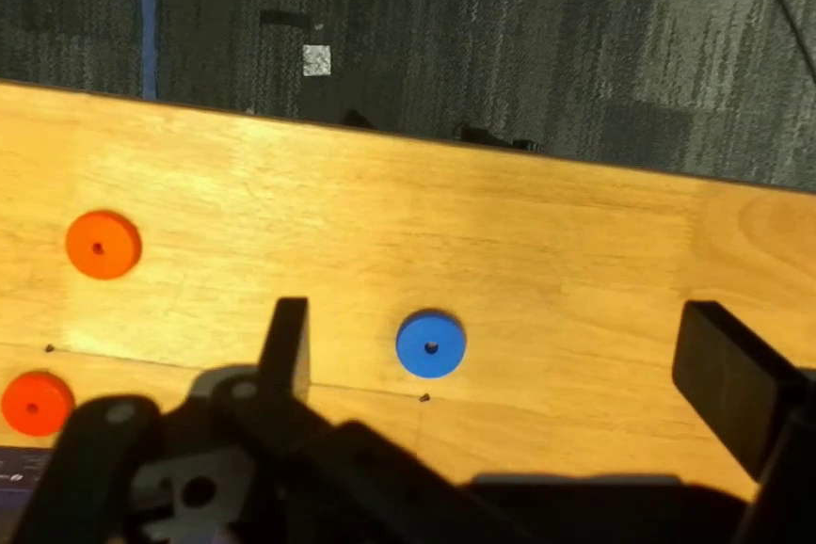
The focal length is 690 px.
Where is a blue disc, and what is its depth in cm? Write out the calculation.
Position in the image: (428, 333)
Edges: (396, 344), (464, 344)
Size in the image = 464 - 396 = 68 px
Real size ~ 3.7 cm
Distance = focal length * real size / size in the image = 690 * 3.7 / 68 = 37.5 cm
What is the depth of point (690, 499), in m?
0.093
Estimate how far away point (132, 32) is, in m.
1.186
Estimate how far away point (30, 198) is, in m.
0.363
